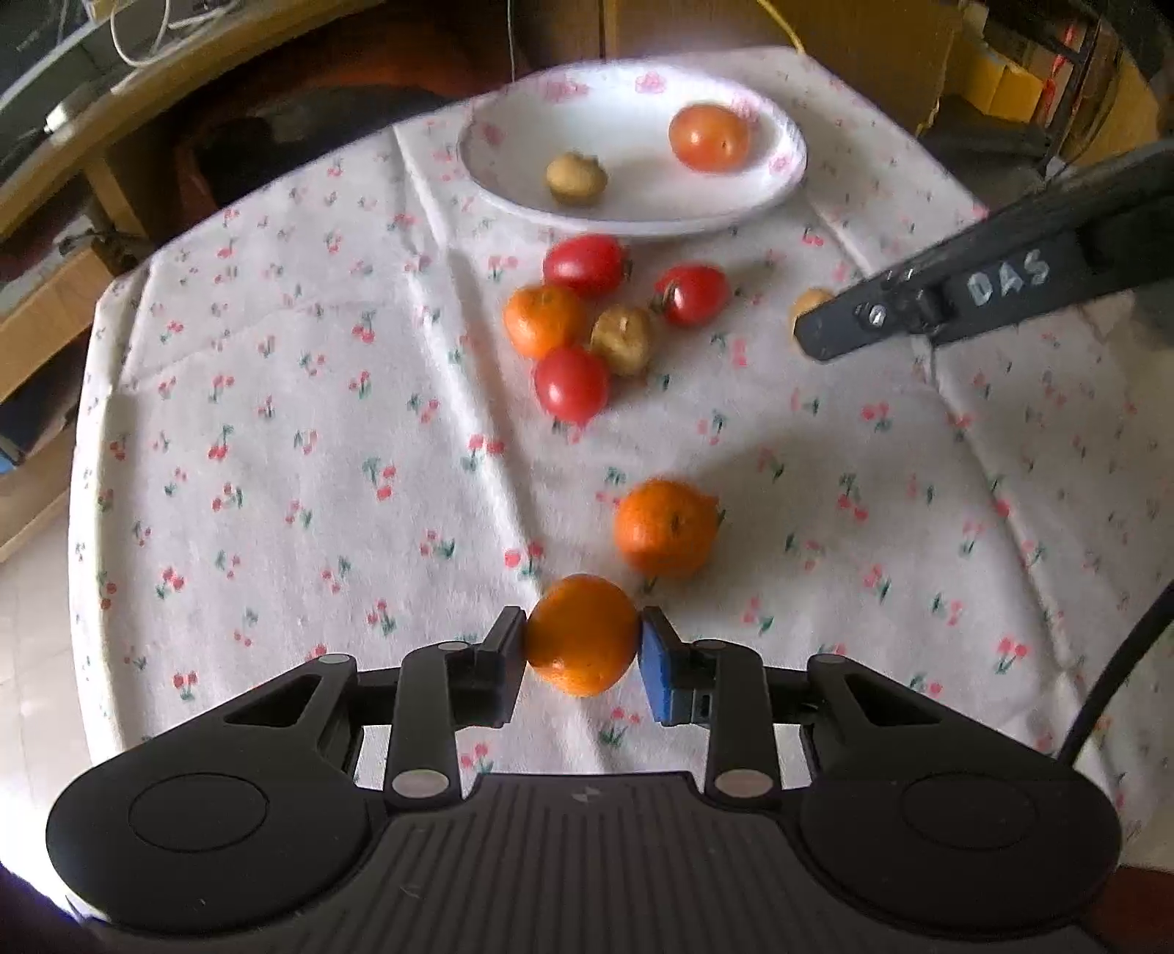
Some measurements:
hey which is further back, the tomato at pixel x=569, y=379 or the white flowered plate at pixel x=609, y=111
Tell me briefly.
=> That's the white flowered plate.
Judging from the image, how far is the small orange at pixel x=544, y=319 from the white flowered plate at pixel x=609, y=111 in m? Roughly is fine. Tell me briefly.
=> The distance is about 0.19 m.
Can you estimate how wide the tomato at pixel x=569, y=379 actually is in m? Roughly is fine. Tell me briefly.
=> Around 0.03 m across.
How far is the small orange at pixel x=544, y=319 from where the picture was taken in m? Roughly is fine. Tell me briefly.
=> 0.20 m or so.
